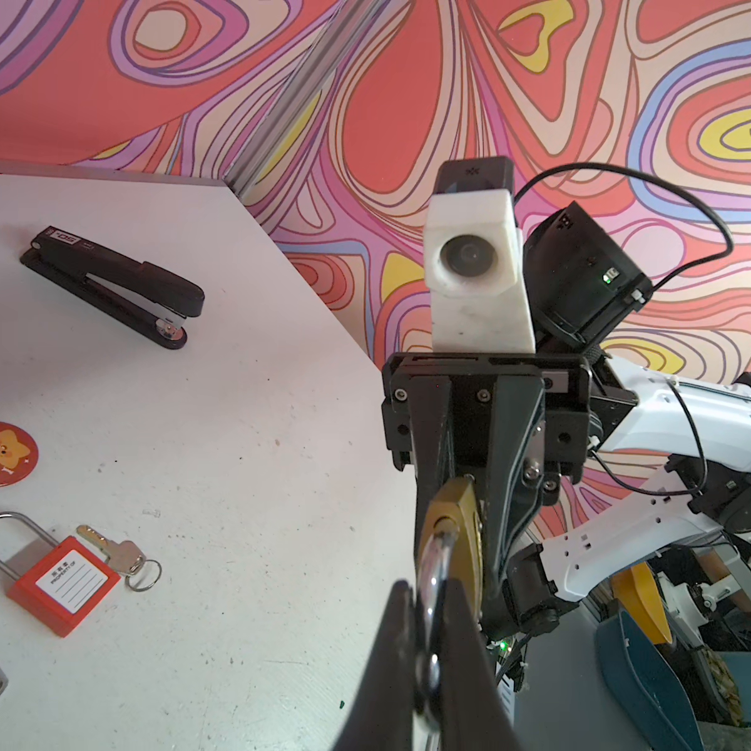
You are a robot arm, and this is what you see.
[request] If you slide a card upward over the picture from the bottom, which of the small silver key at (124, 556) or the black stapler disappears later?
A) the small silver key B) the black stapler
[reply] B)
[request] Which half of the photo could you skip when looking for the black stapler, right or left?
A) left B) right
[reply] B)
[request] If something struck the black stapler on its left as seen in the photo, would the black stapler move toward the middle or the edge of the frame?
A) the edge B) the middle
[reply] B)
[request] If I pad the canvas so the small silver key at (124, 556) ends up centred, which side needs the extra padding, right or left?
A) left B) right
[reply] A)
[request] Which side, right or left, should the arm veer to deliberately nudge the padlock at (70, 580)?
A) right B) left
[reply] B)
